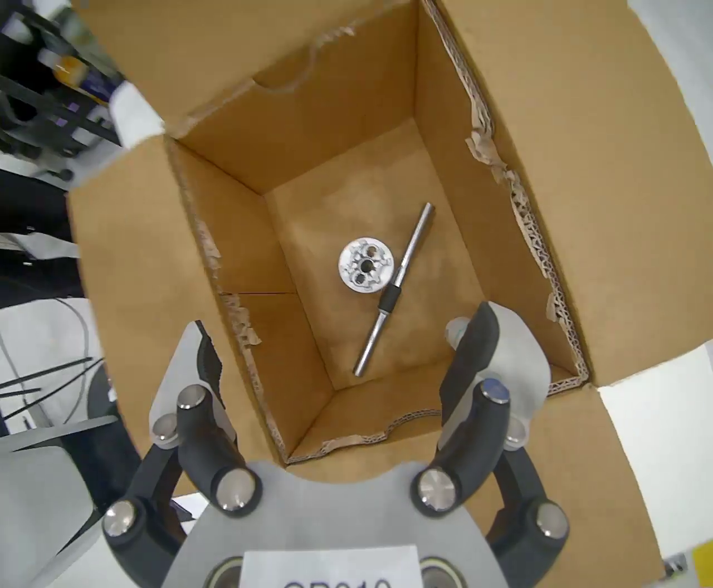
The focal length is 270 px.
In the real scene, the spot at 551,353 and the spot at 318,339 are separated by 25.8 centimetres, point to point.
From the viewpoint of this photo, the spot at 409,255 is 33.0 centimetres away.
The spot at 191,235 lies at roughly 21.9 centimetres from the camera.
Depth comparison of the spot at 551,353 and the spot at 317,94: the farther is the spot at 317,94.
In terms of distance to the camera, between the spot at 341,375 and the spot at 238,238 the larger belongs to the spot at 341,375.
The depth of the spot at 318,339 is 36.4 centimetres.
Taking depth into account, the spot at 341,375 and the spot at 191,235 are 24.2 centimetres apart.
